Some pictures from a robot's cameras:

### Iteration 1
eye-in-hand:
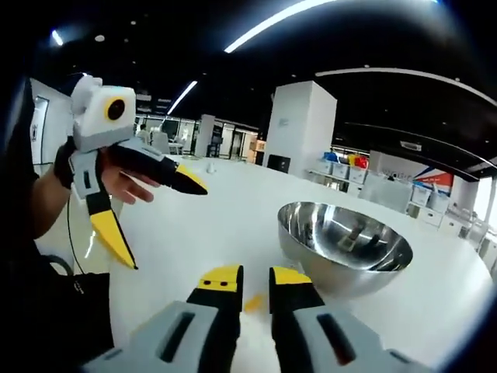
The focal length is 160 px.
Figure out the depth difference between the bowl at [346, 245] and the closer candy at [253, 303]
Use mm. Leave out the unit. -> 65

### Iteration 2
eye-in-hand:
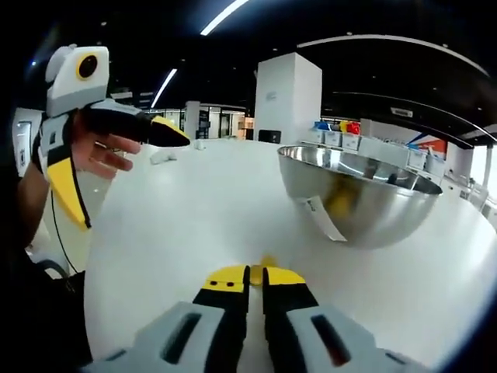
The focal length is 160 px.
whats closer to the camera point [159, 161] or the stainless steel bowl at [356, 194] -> stainless steel bowl at [356, 194]
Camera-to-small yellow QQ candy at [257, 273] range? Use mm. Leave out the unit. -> 119
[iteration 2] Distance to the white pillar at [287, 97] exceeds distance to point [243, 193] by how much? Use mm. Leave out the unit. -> 2365
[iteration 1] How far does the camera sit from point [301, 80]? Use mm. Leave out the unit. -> 2885
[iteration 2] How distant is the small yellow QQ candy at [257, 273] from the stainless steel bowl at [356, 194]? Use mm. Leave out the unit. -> 95
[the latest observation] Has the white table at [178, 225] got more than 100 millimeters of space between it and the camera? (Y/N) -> Y
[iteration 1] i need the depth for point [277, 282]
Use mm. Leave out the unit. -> 83
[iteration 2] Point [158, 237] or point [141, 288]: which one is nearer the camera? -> point [141, 288]
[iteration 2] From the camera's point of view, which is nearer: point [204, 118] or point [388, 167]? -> point [388, 167]
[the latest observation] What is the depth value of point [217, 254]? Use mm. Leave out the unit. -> 145
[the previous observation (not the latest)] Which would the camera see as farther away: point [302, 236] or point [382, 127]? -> point [382, 127]
